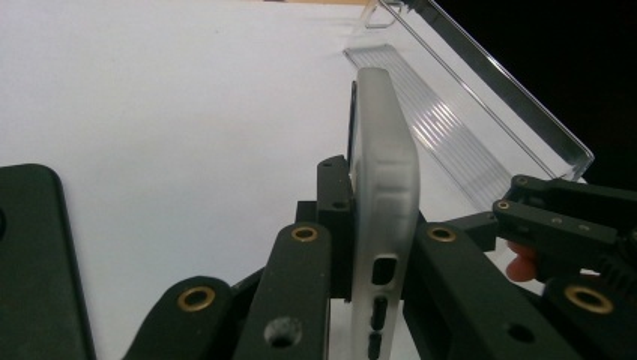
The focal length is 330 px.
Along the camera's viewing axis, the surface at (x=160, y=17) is 28.7 cm out.
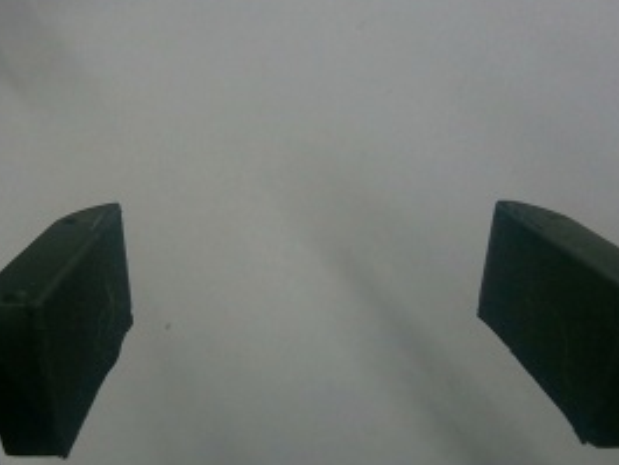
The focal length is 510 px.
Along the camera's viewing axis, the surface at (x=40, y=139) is 21.9 cm out.
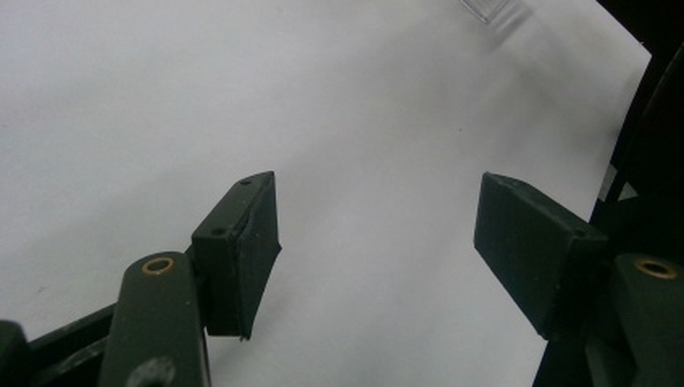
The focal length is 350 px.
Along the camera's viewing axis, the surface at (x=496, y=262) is 10.2 cm out.
